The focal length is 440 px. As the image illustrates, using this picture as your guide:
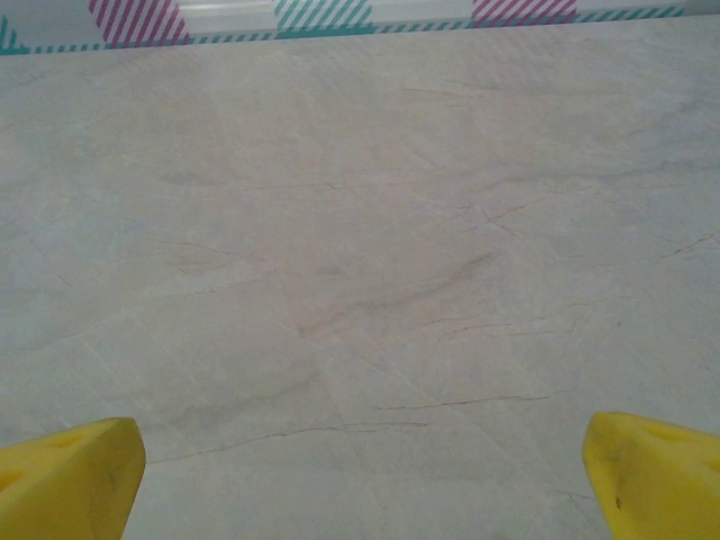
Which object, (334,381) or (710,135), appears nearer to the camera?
(334,381)

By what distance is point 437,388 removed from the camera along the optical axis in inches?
6.57

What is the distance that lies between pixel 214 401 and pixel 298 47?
0.993 feet

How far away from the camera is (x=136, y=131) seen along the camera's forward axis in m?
0.302

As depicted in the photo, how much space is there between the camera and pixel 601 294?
0.187m

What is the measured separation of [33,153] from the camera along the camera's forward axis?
29.6cm

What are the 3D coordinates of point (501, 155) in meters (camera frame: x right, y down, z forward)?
(0.083, -0.066, 0.251)

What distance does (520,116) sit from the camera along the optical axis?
27.4 centimetres

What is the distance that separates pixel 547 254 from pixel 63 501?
19.4 cm

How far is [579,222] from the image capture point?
0.701 ft

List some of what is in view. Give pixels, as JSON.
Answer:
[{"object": "striped wall", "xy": [135, 17]}]

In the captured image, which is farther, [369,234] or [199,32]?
[199,32]

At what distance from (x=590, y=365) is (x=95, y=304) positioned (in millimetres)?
217

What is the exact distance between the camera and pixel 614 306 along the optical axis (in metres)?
0.183

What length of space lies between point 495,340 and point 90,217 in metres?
0.226

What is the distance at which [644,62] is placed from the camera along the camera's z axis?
301 mm

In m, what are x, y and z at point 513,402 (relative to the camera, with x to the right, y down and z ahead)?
(0.058, 0.048, 0.161)

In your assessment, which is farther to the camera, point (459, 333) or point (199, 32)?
point (199, 32)
